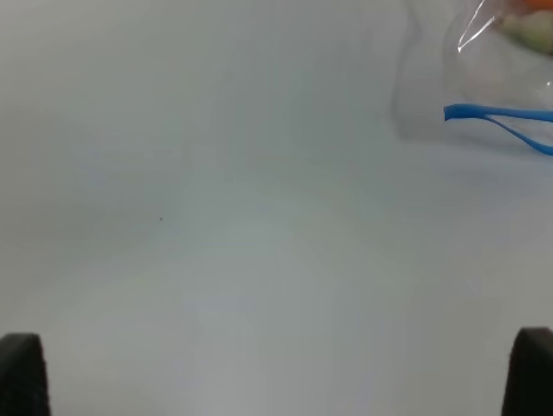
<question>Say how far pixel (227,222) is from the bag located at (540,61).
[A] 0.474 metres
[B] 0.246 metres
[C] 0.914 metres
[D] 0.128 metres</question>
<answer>[B] 0.246 metres</answer>
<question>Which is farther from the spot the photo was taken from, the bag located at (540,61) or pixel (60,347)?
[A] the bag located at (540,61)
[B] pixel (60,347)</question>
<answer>[A] the bag located at (540,61)</answer>
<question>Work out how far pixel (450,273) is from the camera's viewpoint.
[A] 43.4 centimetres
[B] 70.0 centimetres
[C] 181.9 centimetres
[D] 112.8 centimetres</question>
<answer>[A] 43.4 centimetres</answer>
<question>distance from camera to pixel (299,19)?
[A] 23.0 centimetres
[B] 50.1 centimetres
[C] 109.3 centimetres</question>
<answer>[B] 50.1 centimetres</answer>
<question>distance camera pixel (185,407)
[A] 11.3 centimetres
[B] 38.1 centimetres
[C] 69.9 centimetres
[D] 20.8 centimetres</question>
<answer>[B] 38.1 centimetres</answer>
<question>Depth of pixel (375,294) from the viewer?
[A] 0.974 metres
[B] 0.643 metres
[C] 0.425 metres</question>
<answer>[C] 0.425 metres</answer>
